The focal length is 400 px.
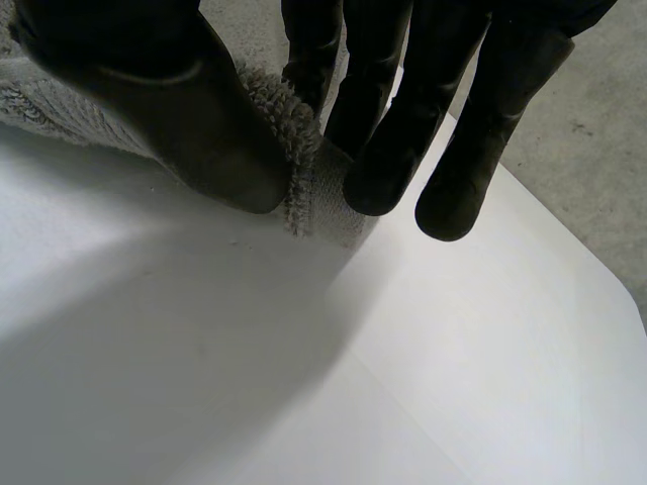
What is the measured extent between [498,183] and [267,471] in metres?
0.50

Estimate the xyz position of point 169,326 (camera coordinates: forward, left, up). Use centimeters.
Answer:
(13.8, 5.2, -3.0)

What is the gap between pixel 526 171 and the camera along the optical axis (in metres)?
0.61

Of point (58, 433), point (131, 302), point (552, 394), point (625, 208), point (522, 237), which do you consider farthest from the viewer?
point (625, 208)

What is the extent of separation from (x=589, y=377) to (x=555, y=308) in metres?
0.06

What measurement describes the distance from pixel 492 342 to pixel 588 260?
16.10 inches

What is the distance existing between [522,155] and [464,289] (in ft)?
1.40

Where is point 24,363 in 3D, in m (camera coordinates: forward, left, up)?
(0.109, 0.082, -0.034)

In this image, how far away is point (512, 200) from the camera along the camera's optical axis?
510mm

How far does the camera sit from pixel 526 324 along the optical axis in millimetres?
302

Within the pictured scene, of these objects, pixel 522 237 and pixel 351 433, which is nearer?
pixel 351 433

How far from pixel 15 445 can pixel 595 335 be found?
1.467 ft

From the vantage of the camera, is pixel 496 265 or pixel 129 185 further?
pixel 496 265

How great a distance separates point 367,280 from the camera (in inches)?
8.62

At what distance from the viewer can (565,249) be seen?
0.52 meters

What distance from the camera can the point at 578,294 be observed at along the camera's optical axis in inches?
16.85

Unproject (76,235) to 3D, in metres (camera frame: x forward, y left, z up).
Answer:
(0.138, 0.085, 0.001)

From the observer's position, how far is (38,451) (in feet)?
0.33

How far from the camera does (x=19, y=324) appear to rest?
11.4 cm

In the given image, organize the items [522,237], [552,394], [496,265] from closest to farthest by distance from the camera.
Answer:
[552,394] < [496,265] < [522,237]

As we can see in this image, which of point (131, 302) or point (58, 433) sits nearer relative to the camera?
point (58, 433)

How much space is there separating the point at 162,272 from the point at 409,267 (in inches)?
6.14

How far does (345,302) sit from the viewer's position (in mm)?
197
